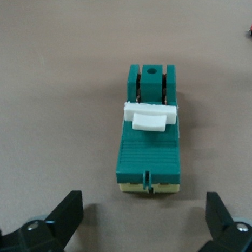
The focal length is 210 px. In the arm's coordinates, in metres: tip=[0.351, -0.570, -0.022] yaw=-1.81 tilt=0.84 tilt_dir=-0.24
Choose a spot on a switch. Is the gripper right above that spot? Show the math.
Switch: pixel (148, 144)
Where the gripper would land: (143, 203)
Offset right in the picture ≈ 0.005 m
Offset up in the picture ≈ 0.028 m
Picture right, in the arm's axes = (cos(yaw), sin(yaw)) = (cos(-1.81), sin(-1.81)) = (-0.237, -0.972)
Picture up, in the arm's axes = (-sin(yaw), cos(yaw)) = (0.972, -0.237)
Move = offset right * picture right + offset up * picture up = 0.005 * (-0.237, -0.972) + 0.028 * (0.972, -0.237) = (0.026, -0.011) m
New position = tip + move = (0.351, -0.570) + (0.026, -0.011) = (0.377, -0.581) m
Distance to move = sqrt(0.026^2 + (-0.011)^2) = 0.028 m
Lined up (within 0.02 m)? 0.028 >= 0.02, so no
